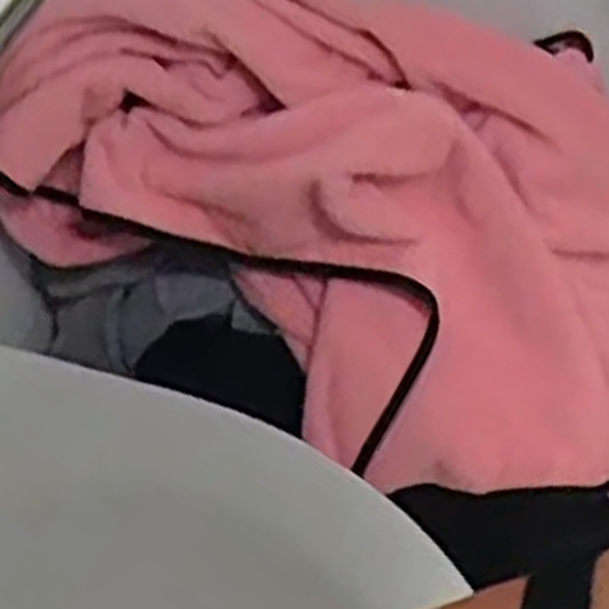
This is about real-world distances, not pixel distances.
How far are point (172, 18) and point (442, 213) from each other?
18.1 cm

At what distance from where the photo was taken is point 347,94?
2.150 feet

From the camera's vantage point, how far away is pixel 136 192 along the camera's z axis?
68.2 cm

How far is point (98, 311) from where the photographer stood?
2.659 feet

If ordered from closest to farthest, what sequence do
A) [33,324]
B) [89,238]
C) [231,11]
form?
[231,11] < [89,238] < [33,324]

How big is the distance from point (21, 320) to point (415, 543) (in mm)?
411

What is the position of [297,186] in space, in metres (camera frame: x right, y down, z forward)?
(-0.004, -0.065, 0.670)

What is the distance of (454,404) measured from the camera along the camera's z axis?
2.294ft

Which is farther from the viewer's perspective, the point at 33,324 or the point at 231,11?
the point at 33,324

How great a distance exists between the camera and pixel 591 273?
714 millimetres

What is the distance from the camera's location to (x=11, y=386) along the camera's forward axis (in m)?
0.567

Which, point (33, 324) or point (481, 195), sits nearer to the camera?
point (481, 195)

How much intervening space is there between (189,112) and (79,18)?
7.7 centimetres

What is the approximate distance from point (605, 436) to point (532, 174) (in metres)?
0.159

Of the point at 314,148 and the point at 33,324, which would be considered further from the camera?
the point at 33,324

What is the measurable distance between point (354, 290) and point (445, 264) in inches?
2.11

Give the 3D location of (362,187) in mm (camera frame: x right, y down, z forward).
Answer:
(32, -64, 667)

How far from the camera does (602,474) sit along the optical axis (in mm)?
708

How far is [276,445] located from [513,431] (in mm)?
193

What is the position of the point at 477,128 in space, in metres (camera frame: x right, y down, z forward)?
(0.099, -0.101, 0.699)

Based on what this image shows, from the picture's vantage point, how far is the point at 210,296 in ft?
2.519

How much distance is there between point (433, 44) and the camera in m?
0.678

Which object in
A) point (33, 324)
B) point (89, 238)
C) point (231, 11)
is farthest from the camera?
point (33, 324)
